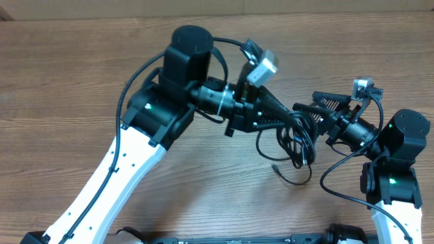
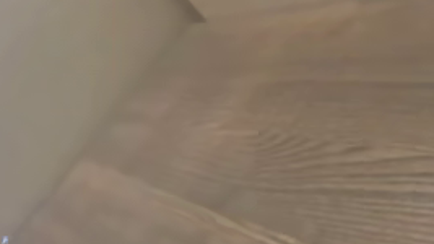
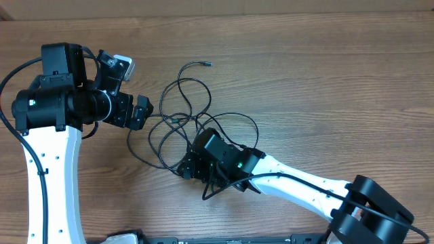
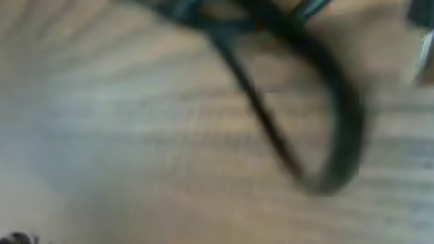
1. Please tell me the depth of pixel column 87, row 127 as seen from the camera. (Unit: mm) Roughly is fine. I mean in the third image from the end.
1071
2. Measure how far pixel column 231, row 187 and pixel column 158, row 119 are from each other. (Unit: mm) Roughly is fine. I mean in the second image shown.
317
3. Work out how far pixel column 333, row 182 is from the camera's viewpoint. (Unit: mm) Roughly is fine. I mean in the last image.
168
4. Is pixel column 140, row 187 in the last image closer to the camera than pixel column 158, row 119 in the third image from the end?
yes
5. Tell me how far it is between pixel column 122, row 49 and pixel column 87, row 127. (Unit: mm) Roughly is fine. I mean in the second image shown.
174
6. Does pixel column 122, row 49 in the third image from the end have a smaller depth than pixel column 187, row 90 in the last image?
no
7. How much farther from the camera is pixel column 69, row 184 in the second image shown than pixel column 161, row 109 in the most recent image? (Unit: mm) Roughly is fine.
796
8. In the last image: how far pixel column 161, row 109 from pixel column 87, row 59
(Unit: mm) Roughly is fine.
44
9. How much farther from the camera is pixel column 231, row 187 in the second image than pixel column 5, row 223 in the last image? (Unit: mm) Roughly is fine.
284
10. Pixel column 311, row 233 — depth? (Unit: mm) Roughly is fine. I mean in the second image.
522
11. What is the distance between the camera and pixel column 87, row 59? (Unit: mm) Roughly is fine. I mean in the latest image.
227
